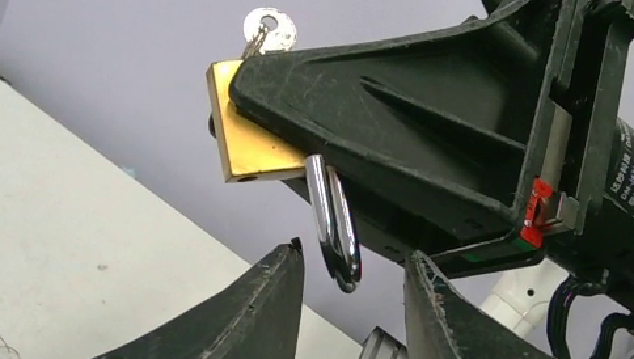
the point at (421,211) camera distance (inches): 5.9
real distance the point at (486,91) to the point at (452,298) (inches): 3.4
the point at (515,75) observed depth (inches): 6.7
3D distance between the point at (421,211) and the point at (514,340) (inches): 2.7
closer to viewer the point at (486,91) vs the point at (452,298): point at (452,298)
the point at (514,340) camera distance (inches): 3.3
